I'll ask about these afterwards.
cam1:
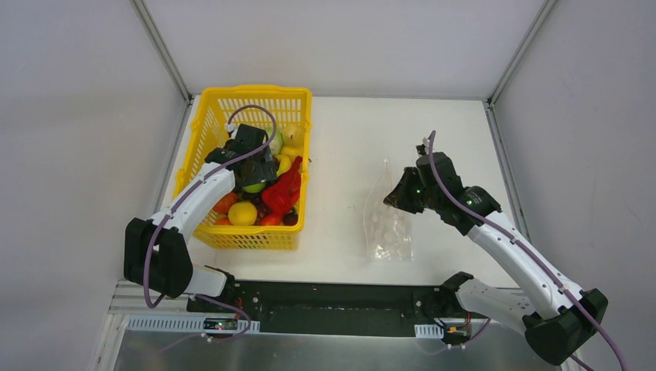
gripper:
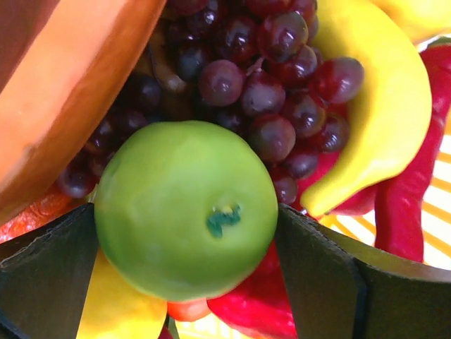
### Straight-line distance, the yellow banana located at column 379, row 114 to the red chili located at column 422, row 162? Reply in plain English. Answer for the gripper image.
It's about 3.8 centimetres.

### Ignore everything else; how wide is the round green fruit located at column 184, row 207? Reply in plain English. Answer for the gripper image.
It's about 7.1 centimetres across.

